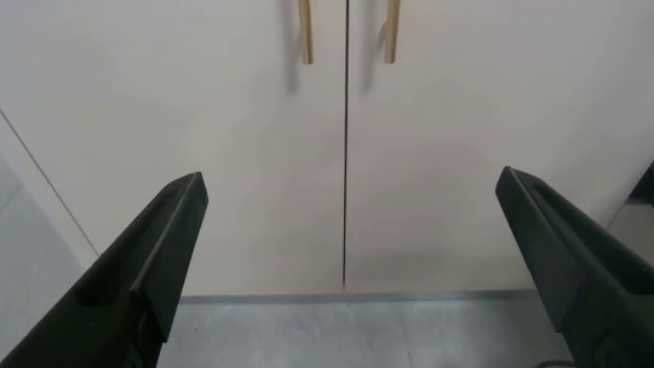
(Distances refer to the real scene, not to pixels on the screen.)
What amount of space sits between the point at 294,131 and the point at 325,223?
17.0 cm

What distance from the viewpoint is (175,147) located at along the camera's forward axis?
483 mm

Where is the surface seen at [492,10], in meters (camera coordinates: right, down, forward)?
(0.159, -0.167, 0.387)

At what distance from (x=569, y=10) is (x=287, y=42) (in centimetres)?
27.8

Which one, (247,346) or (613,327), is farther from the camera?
(247,346)

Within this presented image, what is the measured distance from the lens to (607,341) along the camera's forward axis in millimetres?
79

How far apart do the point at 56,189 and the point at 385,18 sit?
47.0 cm

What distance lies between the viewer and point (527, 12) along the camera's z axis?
15.36 inches

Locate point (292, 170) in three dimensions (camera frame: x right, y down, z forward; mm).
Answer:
(-45, -17, 516)

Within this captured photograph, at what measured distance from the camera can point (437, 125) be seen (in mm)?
476

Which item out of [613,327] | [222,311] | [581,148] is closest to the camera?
[613,327]

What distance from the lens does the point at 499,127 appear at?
0.48 m

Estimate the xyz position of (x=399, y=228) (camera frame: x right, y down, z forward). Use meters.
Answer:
(0.110, 0.068, 0.601)

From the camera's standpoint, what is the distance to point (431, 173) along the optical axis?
0.53 metres

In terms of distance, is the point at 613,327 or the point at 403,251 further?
the point at 403,251

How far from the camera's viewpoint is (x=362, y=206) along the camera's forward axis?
56.7 centimetres

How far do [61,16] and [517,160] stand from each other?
536mm

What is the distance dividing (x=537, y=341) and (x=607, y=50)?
1.932ft

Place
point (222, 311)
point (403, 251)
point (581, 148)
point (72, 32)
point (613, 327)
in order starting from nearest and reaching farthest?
point (613, 327) < point (72, 32) < point (581, 148) < point (403, 251) < point (222, 311)

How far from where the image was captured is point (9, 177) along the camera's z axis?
495 mm

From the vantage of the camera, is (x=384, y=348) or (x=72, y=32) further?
(x=384, y=348)

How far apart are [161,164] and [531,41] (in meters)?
0.44

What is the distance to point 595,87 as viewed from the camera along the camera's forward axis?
0.45 m
